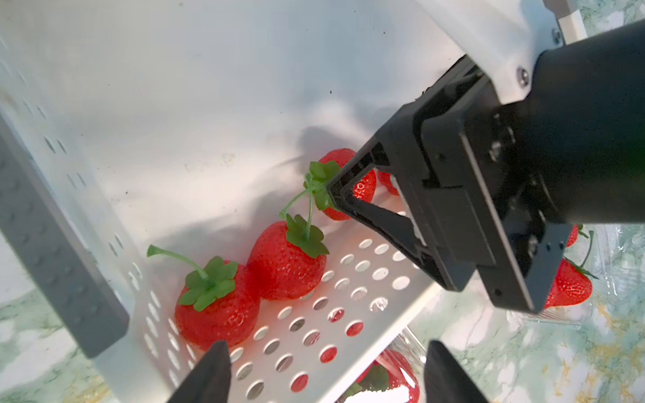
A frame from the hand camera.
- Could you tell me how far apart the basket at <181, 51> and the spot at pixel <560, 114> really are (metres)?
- 0.176 m
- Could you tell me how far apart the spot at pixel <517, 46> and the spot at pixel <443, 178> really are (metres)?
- 0.045 m
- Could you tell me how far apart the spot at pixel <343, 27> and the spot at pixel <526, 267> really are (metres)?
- 0.182 m
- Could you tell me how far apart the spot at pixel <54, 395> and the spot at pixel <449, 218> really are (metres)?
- 0.187 m
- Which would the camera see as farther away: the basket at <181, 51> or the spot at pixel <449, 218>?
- the basket at <181, 51>
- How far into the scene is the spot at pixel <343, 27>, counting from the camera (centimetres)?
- 23.3 cm
